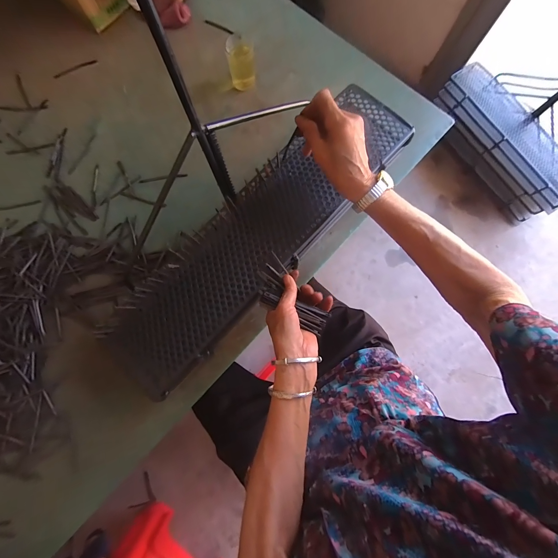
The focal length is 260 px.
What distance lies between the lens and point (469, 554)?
0.171m

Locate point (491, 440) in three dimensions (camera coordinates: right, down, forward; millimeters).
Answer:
(193, 147, 239)

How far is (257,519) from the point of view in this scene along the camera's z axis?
0.291m

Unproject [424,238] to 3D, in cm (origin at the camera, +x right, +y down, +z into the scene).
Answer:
(19.3, -5.4, 35.0)

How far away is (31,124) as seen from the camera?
557 mm

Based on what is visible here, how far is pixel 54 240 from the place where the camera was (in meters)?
0.498

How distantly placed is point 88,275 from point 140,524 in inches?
37.15

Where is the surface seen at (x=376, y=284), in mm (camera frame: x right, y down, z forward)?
(422, 23, 1142)

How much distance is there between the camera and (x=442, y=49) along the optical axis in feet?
3.721

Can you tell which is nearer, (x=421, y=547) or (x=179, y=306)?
(x=421, y=547)

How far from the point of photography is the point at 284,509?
0.975ft

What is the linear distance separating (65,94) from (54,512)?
808 mm

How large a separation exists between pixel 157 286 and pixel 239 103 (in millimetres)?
448

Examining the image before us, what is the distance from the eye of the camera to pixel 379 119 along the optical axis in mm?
465

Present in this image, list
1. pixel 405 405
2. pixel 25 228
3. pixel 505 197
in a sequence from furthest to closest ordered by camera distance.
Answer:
pixel 505 197
pixel 25 228
pixel 405 405

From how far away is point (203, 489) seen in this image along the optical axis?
106.2 cm

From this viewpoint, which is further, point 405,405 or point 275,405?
point 405,405

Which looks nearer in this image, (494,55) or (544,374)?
(544,374)

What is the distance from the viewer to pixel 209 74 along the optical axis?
598 mm

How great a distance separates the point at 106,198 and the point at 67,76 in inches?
12.00

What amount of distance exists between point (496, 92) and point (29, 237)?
155.6 centimetres

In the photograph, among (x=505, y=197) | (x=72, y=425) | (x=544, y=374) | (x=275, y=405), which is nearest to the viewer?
(x=544, y=374)

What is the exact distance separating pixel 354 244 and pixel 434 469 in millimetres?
945
